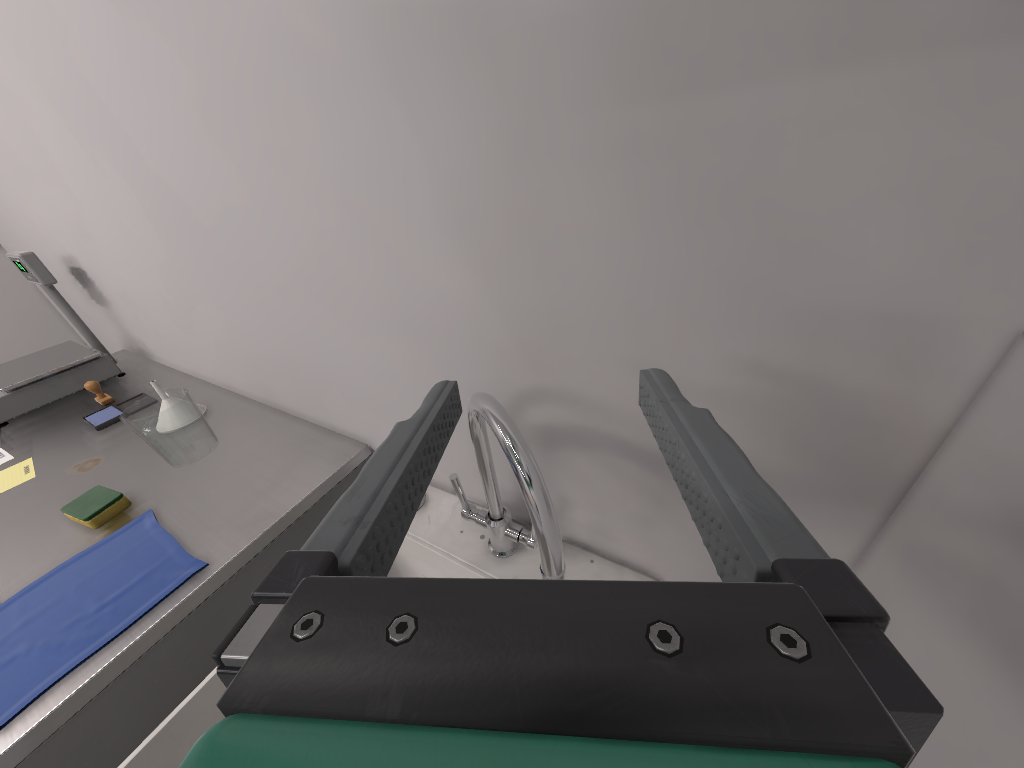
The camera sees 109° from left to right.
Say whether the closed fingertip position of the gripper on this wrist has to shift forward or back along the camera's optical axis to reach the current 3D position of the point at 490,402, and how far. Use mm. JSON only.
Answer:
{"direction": "forward", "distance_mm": 197}

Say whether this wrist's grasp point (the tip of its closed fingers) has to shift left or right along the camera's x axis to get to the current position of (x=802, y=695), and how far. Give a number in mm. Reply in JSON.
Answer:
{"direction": "right", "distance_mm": 17}

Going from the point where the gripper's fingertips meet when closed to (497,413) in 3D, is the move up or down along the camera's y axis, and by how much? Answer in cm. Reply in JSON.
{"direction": "down", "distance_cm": 2.5}

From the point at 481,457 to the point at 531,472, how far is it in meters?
0.193

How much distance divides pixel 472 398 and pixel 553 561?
0.180m

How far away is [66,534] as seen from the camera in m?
0.703

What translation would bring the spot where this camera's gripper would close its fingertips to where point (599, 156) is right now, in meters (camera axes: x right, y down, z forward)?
(0.055, -0.187, 0.128)

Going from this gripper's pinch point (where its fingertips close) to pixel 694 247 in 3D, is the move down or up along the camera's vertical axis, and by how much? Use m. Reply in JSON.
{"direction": "up", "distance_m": 0.114}

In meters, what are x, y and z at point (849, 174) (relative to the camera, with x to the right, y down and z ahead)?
(0.214, -0.133, 0.232)

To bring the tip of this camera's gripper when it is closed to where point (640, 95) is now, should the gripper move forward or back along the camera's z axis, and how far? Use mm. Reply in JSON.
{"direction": "forward", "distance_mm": 95}

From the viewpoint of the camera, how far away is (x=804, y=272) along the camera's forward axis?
0.270 meters

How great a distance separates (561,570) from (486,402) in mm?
176

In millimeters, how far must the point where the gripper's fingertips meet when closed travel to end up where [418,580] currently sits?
115

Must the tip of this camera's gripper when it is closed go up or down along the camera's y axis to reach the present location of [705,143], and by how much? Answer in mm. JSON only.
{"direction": "up", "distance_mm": 173}

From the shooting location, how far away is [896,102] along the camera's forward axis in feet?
0.682

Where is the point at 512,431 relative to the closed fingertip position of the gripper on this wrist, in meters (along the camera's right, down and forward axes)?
(-0.015, 0.040, 0.166)

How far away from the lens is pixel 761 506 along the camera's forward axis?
8.1cm

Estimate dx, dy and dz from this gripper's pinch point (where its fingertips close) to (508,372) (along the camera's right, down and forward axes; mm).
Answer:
(-20, -18, 311)

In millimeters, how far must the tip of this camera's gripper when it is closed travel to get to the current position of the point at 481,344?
318

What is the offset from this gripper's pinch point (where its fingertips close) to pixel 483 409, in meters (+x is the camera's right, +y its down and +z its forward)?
(-0.044, 0.022, 0.196)
